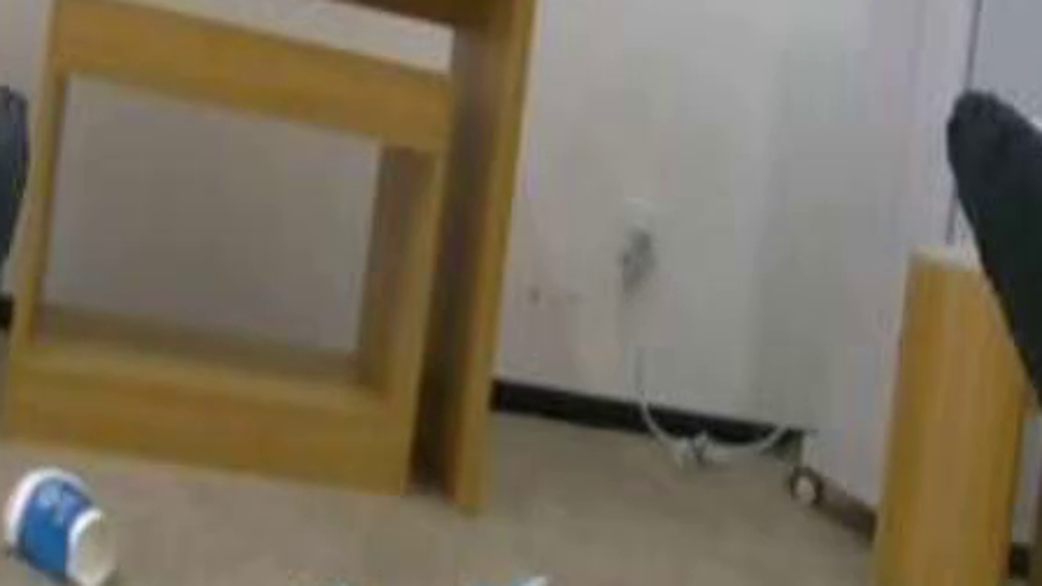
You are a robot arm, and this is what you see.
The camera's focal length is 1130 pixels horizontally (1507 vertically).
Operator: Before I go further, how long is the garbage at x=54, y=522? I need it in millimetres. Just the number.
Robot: 133
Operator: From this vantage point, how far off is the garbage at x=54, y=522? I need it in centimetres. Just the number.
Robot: 121.2
